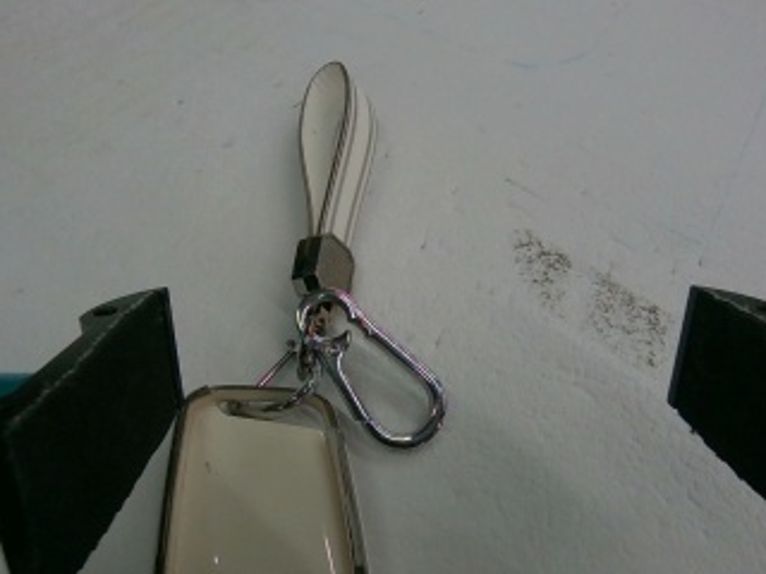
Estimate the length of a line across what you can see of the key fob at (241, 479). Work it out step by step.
Real size: about 3.8 cm
Edge pixels: (168, 479), (350, 479)
Size in the image = 350 - 168 = 182 px
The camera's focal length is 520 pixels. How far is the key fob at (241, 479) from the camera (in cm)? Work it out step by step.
Depth = focal length * real size / size in the image = 520 * 3.8 / 182 = 10.9 cm
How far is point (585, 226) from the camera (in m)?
0.171
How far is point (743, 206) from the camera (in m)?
0.179
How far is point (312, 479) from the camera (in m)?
0.110
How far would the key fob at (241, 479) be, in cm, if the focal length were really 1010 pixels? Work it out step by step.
Depth = focal length * real size / size in the image = 1010 * 3.8 / 182 = 21.1 cm
